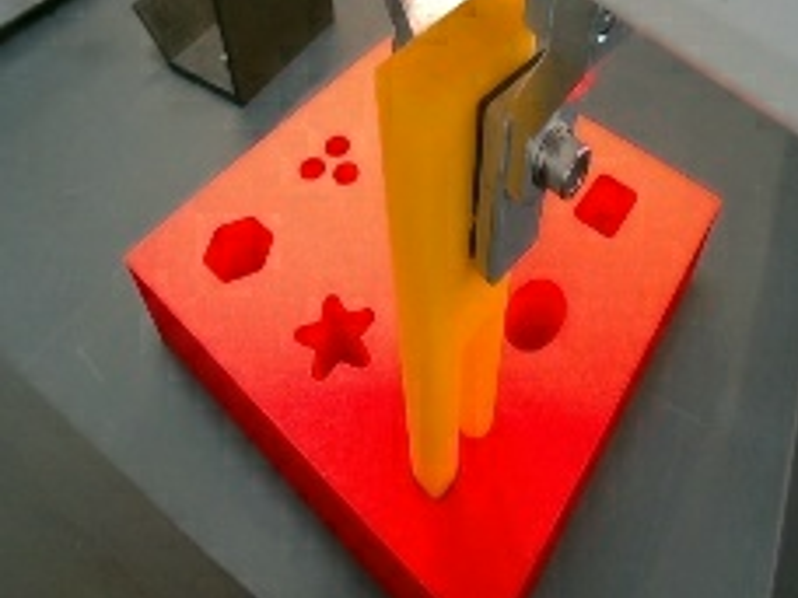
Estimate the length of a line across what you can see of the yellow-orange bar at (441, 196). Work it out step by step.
Physical size ~ 12.4 cm
Endpoints: (412, 460), (462, 5)
Size in pixels = sqrt((462 - 412)**2 + (460 - 5)**2) = 458 px
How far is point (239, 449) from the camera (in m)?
0.282
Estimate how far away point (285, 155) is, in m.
0.315
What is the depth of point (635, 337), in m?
0.255
